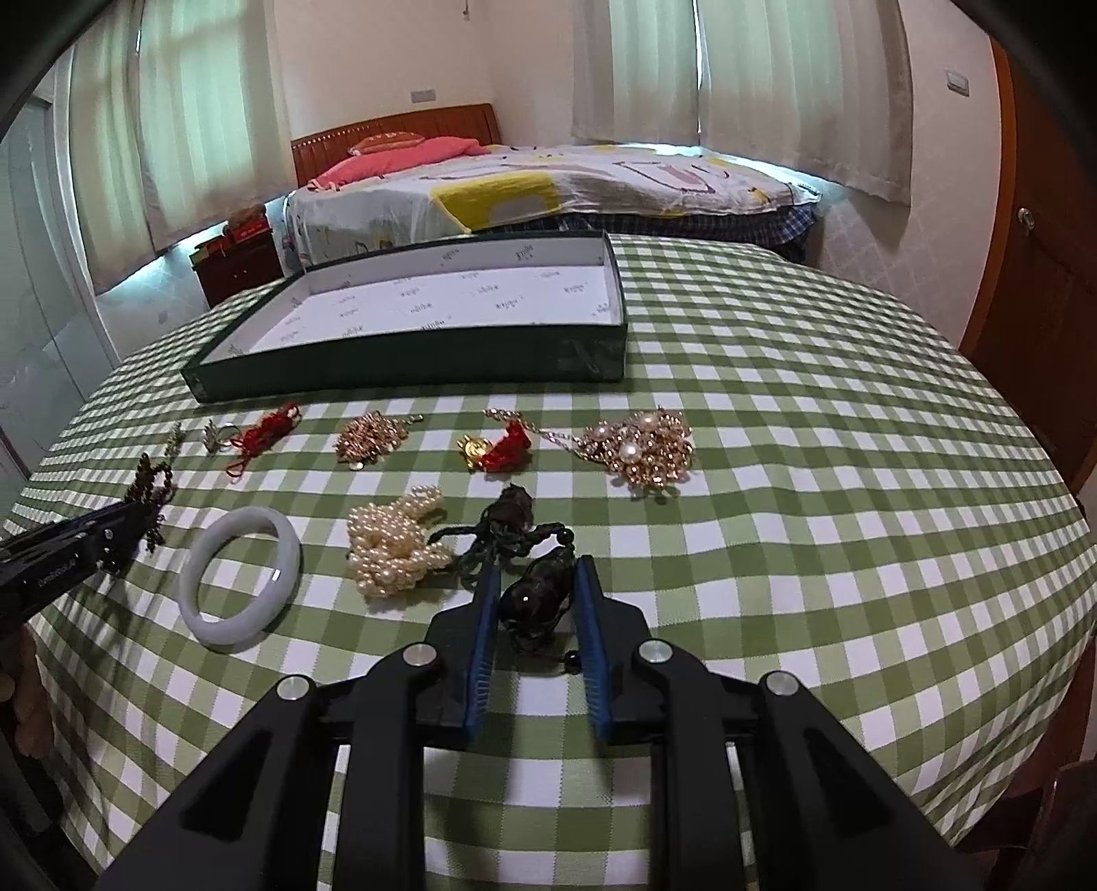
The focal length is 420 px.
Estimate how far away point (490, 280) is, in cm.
35.2
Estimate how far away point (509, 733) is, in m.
0.10
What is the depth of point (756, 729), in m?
0.06
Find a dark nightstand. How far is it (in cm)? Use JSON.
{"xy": [245, 264], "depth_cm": 157.7}
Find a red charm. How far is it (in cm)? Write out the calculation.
Location: (508, 456)
Edges: (493, 472), (525, 432)
Size in the image = √((525 − 493)² + (472 − 432)²) = 51 px
True size ≈ 2.2 cm
Distance = focal length × true size ÷ size in the image = 420 × 2.2 ÷ 51 = 18.1 cm
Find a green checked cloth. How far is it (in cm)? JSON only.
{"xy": [870, 530], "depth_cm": 14.0}
